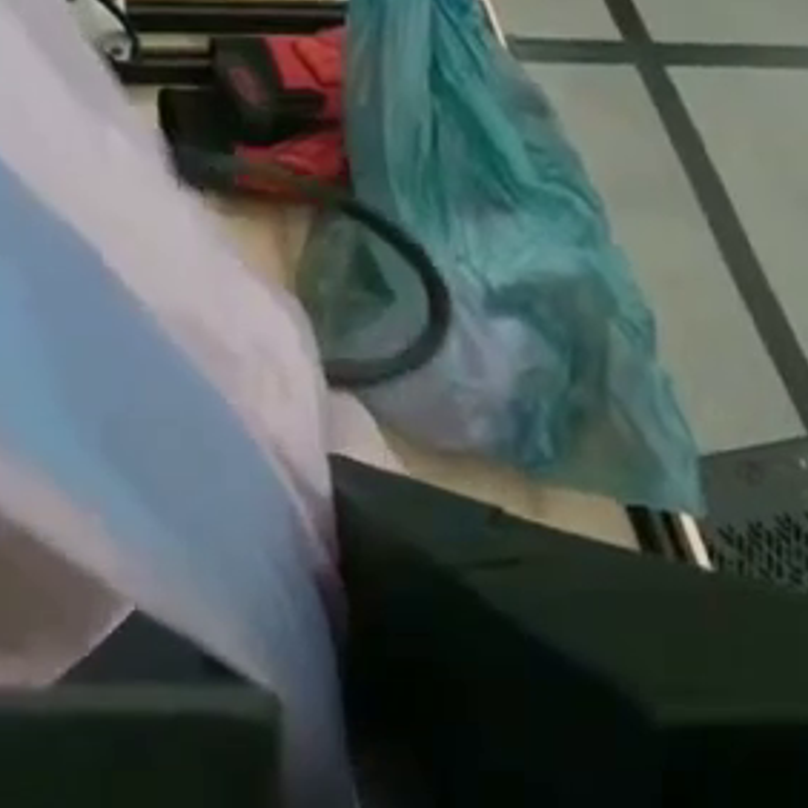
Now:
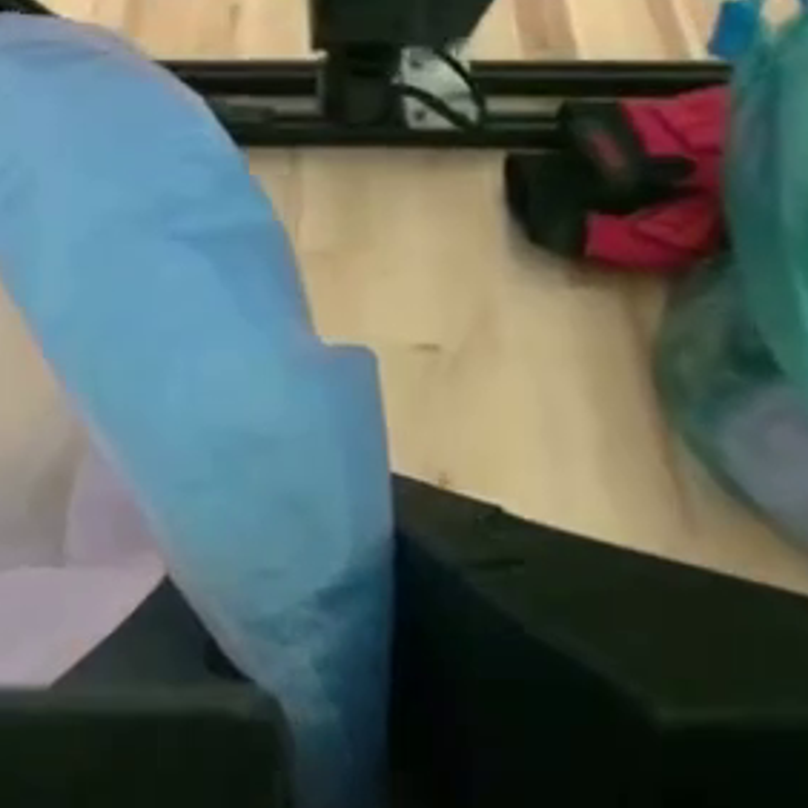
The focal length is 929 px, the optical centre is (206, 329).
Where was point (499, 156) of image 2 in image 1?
[155, 91]
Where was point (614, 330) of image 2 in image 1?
[265, 257]
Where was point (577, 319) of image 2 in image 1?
[232, 246]
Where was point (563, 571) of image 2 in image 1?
on the gripper
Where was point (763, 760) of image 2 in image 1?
on the gripper
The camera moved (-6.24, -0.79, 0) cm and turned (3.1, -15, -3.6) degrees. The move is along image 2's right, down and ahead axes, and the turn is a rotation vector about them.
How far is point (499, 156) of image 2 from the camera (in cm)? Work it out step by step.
Same point in image 1: (155, 91)
Lens distortion: small
Without the rotation = (155, 91) rotated by (-3.1, 15, 3.6) degrees = (414, 144)
Parallax in x = 414 − 499 = -85 px
Pixels from centre = 414 − 206 = 208 px
Depth = (focal length × move right − pixels from centre × move ahead) ÷ parallax = (929 × (-6.24) − 208 × 0) ÷ (-85) = (-5796.96 − 0) ÷ (-85) = -5796.96 ÷ (-85) = 68.2 cm
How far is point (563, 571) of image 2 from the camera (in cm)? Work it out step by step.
Same point in image 1: it moves with the camera, so can't triangulate
Depth ≈ 6.1 cm
